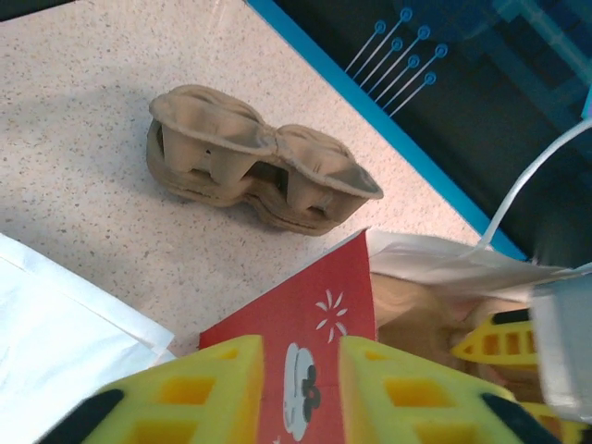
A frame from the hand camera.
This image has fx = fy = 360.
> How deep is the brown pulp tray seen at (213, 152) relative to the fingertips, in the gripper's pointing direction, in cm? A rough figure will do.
21cm
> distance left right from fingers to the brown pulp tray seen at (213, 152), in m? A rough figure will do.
0.07m to the left
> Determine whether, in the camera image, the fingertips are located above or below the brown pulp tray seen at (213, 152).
below
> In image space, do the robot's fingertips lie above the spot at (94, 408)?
yes
